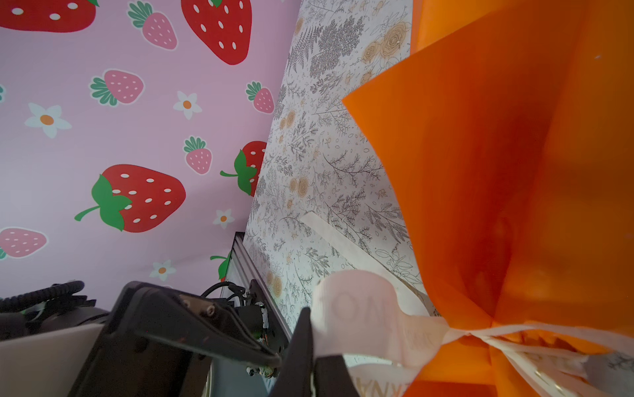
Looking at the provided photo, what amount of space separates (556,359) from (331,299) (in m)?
0.137

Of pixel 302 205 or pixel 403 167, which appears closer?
pixel 403 167

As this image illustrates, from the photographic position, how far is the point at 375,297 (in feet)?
0.268

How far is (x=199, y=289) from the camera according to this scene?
2.350 feet

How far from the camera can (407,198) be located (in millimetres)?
91

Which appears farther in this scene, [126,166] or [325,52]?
[126,166]

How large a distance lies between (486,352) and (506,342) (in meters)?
0.013

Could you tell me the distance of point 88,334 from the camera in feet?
0.426

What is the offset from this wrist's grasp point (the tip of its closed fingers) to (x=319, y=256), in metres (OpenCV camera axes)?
(0.011, 0.048, 0.275)

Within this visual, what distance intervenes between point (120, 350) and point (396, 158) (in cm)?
16.4

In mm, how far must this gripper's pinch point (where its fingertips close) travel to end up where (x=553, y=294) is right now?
121

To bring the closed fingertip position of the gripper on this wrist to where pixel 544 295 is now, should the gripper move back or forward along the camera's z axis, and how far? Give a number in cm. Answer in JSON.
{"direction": "forward", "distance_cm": 1.7}

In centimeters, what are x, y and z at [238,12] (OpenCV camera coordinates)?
(-19.4, -43.8, 57.7)

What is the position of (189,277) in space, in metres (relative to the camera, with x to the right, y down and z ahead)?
(-0.383, 0.244, 0.687)

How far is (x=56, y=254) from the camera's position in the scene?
1.695 feet

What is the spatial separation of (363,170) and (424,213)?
22.2 cm

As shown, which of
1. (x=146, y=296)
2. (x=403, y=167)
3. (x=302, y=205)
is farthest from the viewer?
(x=302, y=205)

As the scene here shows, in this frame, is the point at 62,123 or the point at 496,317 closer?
the point at 496,317

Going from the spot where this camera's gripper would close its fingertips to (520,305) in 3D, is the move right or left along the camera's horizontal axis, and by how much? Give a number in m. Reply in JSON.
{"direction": "right", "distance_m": 0.113}

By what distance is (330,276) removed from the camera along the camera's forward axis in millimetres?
85

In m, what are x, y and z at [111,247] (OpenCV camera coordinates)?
(-0.515, 0.131, 0.566)

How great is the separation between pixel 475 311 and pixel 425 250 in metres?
0.064

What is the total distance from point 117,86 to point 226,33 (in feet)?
0.919

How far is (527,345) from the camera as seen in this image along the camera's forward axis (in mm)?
125

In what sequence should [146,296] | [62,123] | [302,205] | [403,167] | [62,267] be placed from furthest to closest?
[62,267] → [62,123] → [302,205] → [146,296] → [403,167]

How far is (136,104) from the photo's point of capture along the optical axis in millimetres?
520

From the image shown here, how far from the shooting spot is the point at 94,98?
482 mm
